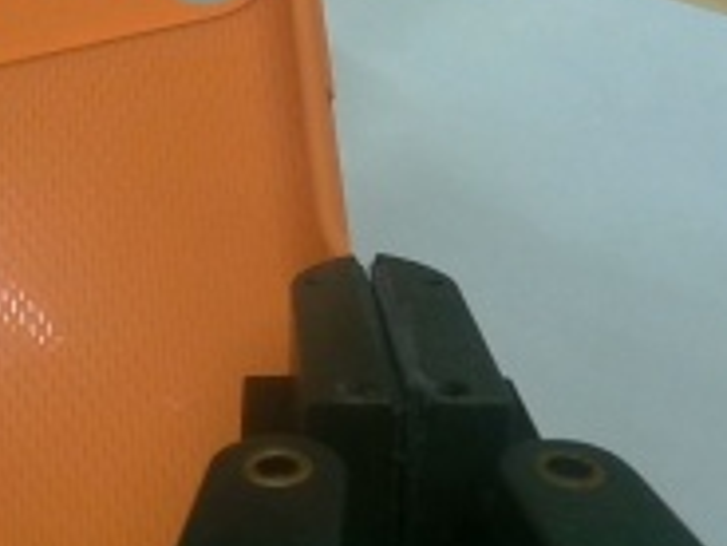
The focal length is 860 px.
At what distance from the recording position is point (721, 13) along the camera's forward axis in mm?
432

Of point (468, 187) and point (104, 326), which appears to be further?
point (468, 187)

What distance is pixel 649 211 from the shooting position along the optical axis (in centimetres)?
32.9

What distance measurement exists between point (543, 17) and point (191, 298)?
0.344m

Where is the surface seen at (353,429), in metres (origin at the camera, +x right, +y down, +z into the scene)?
(-0.001, 0.013, 0.070)

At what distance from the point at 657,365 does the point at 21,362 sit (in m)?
0.221

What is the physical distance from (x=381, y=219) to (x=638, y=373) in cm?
11.3

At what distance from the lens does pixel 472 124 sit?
1.223 ft

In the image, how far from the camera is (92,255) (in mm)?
118

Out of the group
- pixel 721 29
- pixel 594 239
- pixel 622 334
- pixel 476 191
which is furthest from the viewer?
pixel 721 29

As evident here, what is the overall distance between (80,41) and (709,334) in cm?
22.9

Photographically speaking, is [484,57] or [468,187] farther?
[484,57]

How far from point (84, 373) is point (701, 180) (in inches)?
11.10

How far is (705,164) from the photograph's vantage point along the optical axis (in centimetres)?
34.2

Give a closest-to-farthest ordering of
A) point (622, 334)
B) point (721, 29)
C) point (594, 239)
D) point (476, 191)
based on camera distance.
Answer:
point (622, 334)
point (594, 239)
point (476, 191)
point (721, 29)

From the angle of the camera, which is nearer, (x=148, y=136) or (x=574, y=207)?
(x=148, y=136)

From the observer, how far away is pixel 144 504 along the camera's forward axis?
0.102m

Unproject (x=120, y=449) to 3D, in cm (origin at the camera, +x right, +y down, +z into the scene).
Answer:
(-3.1, 2.2, 10.6)

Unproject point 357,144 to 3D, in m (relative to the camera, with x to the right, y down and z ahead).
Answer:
(-0.003, -0.055, 0.372)

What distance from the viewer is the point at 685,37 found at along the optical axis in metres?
0.395

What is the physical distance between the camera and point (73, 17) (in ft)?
0.450

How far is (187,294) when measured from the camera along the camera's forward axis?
11.5 cm
